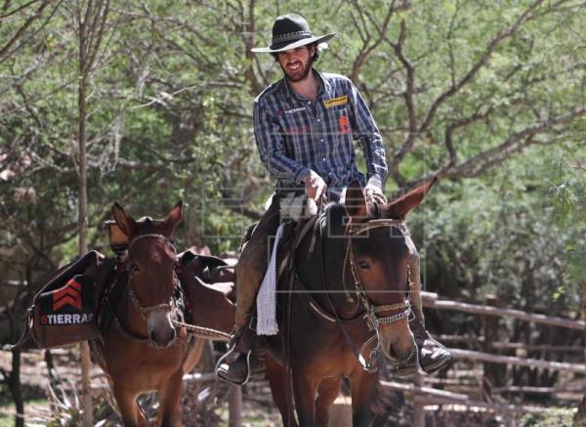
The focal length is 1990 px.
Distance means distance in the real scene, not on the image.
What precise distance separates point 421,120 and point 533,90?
5.34 feet

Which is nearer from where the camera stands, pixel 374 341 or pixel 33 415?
pixel 374 341

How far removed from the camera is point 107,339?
14.9 meters

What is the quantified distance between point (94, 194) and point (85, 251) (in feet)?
26.9

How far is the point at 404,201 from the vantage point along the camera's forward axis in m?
11.2

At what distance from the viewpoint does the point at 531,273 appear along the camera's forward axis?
2986 centimetres

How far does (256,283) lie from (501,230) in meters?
17.2

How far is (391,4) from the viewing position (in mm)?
21187

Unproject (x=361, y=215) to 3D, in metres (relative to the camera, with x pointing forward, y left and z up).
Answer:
(11.08, -0.38, -0.01)

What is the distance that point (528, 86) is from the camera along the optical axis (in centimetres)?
2395

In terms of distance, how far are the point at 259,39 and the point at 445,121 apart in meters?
3.71

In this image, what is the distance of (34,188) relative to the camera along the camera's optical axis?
24.9 meters

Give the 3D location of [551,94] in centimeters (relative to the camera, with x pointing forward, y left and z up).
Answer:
(2403, -313, 144)

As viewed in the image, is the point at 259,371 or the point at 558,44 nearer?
the point at 259,371

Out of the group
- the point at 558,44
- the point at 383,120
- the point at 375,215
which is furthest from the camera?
the point at 383,120

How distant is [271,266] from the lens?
12.3 metres

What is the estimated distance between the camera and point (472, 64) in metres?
23.5

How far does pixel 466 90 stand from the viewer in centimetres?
2411

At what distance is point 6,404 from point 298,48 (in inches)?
612

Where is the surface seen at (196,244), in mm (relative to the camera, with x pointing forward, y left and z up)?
(24172, 1171, -380)

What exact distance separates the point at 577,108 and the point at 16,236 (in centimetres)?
773

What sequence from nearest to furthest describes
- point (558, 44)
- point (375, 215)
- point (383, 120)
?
point (375, 215) → point (558, 44) → point (383, 120)

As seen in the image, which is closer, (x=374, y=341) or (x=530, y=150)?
(x=374, y=341)
